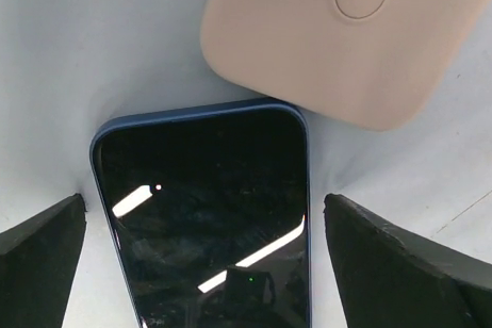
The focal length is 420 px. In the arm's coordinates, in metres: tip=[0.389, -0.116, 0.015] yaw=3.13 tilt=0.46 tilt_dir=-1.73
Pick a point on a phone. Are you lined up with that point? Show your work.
Phone: pixel (205, 186)
Going straight down, the gripper lands at: (201, 204)
Gap right in the image ≈ 0.001 m
Gap up in the image ≈ 0.011 m
Image right, in the arm's axes = (cos(yaw), sin(yaw)) = (cos(3.13), sin(3.13)) = (-1.000, 0.012)
Image up, in the arm's axes = (-sin(yaw), cos(yaw)) = (-0.012, -1.000)
Move = gap right × image right + gap up × image up = 0.001 × (-1.000, 0.012) + 0.011 × (-0.012, -1.000) = (-0.001, -0.011) m
New position = tip + move = (0.389, -0.116) + (-0.001, -0.011) = (0.388, -0.127) m
Distance to move = √((-0.001)² + (-0.011)²) = 0.011 m
Lined up (within 0.02 m)? 0.011 < 0.02, so yes
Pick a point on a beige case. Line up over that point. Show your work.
Beige case: pixel (346, 0)
Going straight down, the gripper lands at: (201, 204)
Gap right in the image ≈ 0.042 m
Gap up in the image ≈ 0.069 m
Image right, in the arm's axes = (cos(yaw), sin(yaw)) = (cos(3.13), sin(3.13)) = (-1.000, 0.012)
Image up, in the arm's axes = (-sin(yaw), cos(yaw)) = (-0.012, -1.000)
Move = gap right × image right + gap up × image up = 0.042 × (-1.000, 0.012) + 0.069 × (-0.012, -1.000) = (-0.043, -0.068) m
New position = tip + move = (0.389, -0.116) + (-0.043, -0.068) = (0.346, -0.184) m
Distance to move = √((-0.043)² + (-0.068)²) = 0.080 m
Lined up already (within 0.02 m)? 0.080 ≥ 0.02, so no
